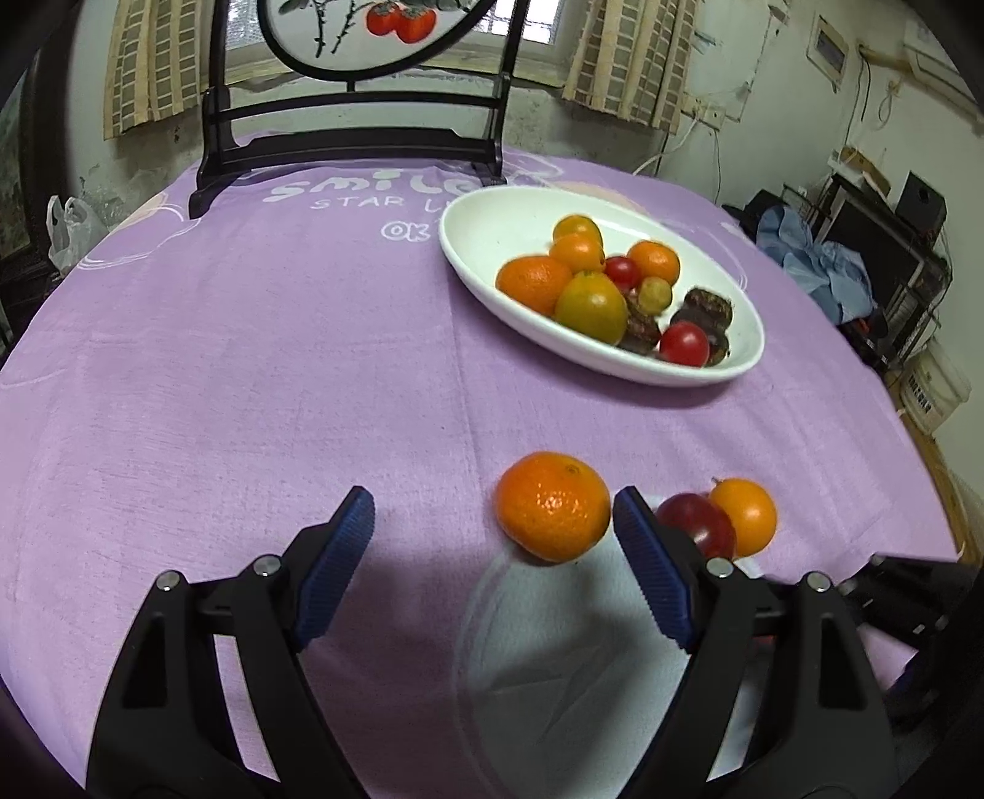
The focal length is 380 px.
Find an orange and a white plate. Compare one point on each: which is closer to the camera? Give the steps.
Orange: pixel (551, 503), depth ≈ 12.0 cm
White plate: pixel (493, 225), depth ≈ 28.6 cm
Depths: 12.0 < 28.6
Answer: orange
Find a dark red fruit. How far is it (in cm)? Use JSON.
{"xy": [692, 514], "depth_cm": 12.2}
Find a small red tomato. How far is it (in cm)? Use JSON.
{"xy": [684, 345], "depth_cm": 19.0}
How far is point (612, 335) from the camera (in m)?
0.179
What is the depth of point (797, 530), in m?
0.154
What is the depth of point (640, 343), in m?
0.202
